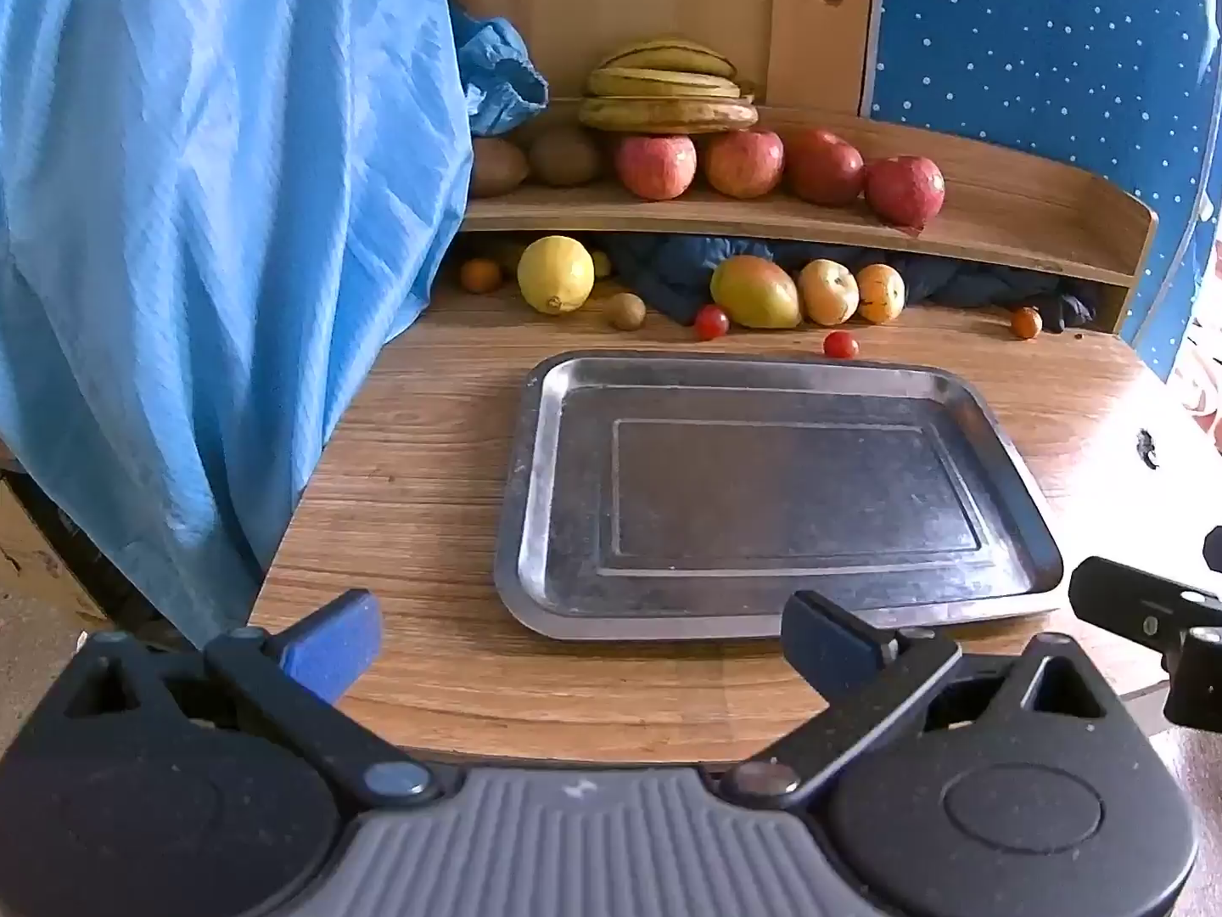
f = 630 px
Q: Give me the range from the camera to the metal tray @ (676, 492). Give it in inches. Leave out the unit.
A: 12.8
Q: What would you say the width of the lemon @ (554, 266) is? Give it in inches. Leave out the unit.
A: 2.2
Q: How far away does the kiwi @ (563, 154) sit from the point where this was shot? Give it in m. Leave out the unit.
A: 0.461
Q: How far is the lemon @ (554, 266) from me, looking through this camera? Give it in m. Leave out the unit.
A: 0.428
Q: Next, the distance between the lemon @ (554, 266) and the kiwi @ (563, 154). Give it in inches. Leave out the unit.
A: 4.2
